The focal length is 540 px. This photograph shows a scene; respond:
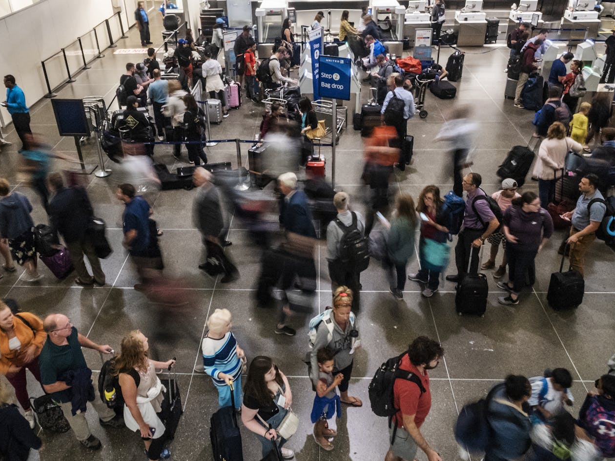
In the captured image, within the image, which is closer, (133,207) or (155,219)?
(133,207)

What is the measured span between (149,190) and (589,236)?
696 cm

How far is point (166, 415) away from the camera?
4747mm

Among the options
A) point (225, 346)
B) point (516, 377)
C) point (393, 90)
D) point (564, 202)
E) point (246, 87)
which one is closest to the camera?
point (516, 377)

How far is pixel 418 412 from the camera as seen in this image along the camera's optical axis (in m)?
4.18

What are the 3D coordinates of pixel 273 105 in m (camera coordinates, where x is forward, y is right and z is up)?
(9.28, -0.59, 2.13)

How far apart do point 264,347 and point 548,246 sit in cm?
447

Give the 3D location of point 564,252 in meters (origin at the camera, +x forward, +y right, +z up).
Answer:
(7.04, 3.36, -0.29)

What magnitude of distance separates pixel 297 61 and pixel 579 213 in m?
12.0

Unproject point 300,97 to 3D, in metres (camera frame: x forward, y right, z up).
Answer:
(12.47, -0.16, 3.06)

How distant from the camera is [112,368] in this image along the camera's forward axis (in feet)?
14.8

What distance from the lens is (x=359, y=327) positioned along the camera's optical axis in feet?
21.0

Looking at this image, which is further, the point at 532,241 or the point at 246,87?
the point at 246,87

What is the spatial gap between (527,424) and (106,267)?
5827mm

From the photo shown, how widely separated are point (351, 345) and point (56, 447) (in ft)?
9.56

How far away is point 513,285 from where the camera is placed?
22.0ft

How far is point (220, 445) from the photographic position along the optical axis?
4352 millimetres

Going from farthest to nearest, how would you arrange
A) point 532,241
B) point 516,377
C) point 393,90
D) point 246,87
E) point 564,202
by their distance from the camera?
point 246,87, point 393,90, point 564,202, point 532,241, point 516,377

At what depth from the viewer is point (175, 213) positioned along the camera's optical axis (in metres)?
8.90

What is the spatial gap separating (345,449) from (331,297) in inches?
87.5

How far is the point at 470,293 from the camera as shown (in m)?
6.38

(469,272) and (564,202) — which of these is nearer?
(469,272)

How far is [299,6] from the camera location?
1982cm
